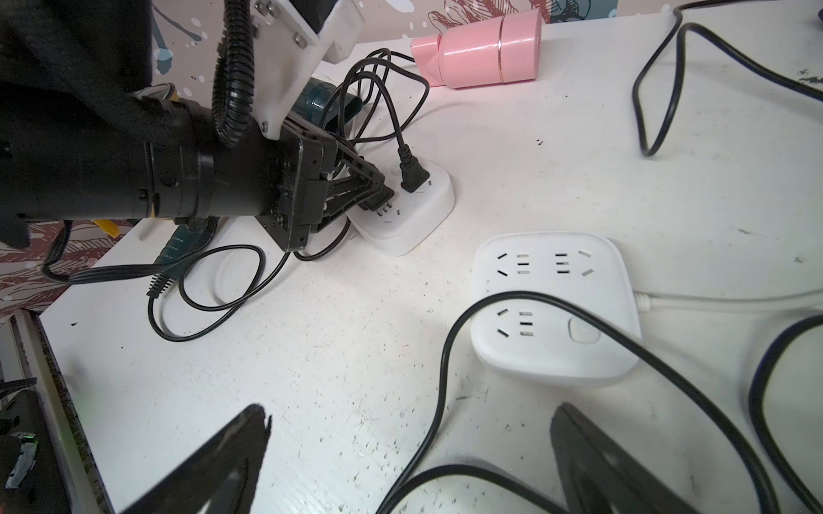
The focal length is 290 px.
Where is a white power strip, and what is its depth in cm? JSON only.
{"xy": [395, 227], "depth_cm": 26.3}
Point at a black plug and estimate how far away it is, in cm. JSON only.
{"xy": [416, 175], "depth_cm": 27.6}
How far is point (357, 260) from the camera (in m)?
0.297
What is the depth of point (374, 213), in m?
0.283
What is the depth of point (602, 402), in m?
0.176
